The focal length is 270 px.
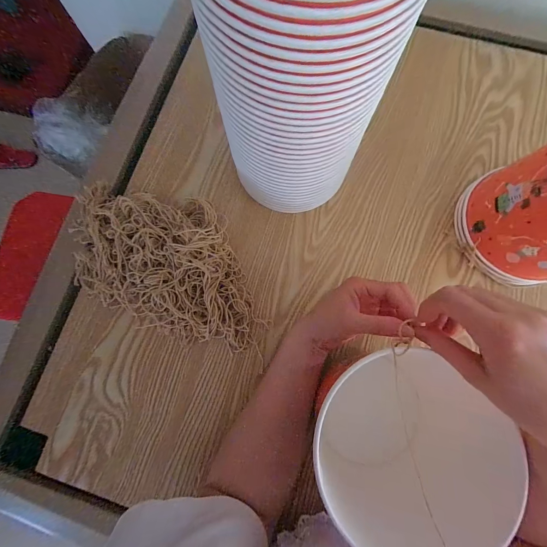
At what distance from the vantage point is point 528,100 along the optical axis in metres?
0.415

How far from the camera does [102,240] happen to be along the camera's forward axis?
0.337m

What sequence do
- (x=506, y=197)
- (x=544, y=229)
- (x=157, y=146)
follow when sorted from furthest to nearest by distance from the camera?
(x=157, y=146) > (x=506, y=197) > (x=544, y=229)

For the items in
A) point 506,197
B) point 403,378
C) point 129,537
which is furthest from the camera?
point 403,378

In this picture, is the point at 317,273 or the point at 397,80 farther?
the point at 397,80

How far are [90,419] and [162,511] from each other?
0.171 m

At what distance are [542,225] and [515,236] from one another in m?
0.028

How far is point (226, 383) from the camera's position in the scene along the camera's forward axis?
0.349 m

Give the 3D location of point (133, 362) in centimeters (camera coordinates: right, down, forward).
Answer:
(-18.4, 11.7, 35.0)

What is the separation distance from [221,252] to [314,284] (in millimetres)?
133

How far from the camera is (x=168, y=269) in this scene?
1.093 ft

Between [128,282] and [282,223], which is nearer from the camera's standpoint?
[128,282]

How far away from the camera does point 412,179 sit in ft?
1.289

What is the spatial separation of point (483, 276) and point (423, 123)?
247 millimetres

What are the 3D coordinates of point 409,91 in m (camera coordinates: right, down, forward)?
(0.219, -0.293, 0.429)

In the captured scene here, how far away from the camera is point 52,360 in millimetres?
351

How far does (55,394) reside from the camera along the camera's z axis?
34.5cm

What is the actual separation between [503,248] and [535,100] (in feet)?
0.942

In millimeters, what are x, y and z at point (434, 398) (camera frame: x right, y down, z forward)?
(199, 155, 330)

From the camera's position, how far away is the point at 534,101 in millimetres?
414

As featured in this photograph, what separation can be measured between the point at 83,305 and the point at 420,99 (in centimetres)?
58.7

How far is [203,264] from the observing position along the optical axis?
322mm
